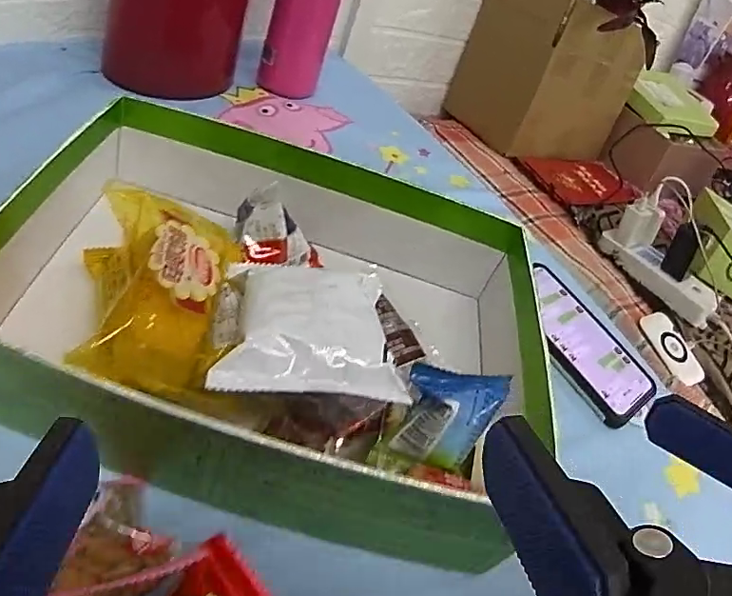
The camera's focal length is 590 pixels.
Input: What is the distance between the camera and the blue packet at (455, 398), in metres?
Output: 0.254 m.
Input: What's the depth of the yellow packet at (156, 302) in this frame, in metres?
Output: 0.219 m.
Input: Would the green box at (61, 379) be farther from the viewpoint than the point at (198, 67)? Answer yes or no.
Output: No.
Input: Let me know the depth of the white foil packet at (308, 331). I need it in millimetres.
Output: 247 mm.
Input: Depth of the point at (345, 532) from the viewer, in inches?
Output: 9.7 in.
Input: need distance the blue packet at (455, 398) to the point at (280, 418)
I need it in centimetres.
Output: 7.6 cm.
